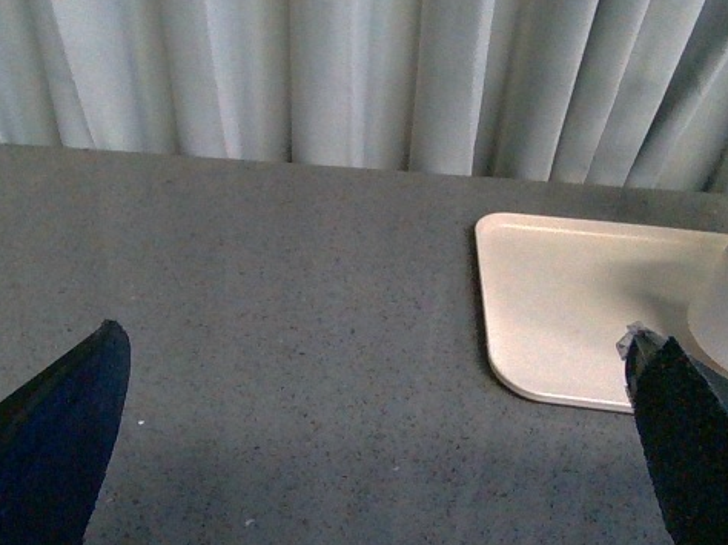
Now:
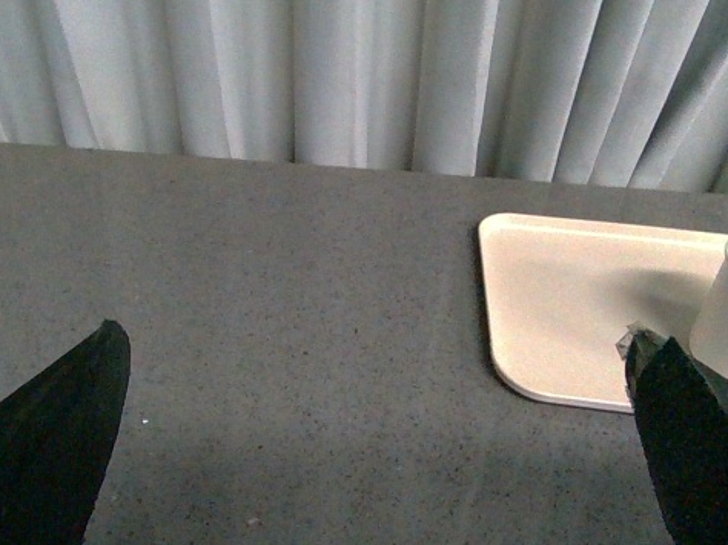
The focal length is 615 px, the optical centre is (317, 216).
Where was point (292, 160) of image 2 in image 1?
[289, 160]
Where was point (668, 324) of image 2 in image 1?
[667, 322]
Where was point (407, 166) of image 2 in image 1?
[404, 166]
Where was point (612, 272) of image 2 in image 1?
[609, 271]
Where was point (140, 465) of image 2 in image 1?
[136, 467]
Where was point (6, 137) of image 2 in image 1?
[2, 137]
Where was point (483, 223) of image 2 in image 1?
[479, 222]
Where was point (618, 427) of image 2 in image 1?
[615, 426]
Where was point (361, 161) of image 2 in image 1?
[358, 161]
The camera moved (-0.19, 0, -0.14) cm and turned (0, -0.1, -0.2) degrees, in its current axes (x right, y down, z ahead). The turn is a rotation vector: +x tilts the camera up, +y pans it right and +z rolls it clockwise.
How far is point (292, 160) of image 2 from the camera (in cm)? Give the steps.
In image 1: (289, 160)
Lens distortion: small
With the camera's turn undone = (289, 160) rotated by (0, 0.1, 0.2) degrees = (290, 160)
Parallax in x = 290 - 292 = -2 px, too small to triangulate
Estimated depth ~ 72.9 cm
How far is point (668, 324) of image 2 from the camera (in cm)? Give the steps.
In image 1: (667, 322)
Lens distortion: small
With the camera's turn undone = (667, 322) rotated by (0, 0.1, 0.2) degrees = (668, 323)
Parallax in y = 323 - 324 = -1 px, too small to triangulate
Estimated depth ~ 47.1 cm
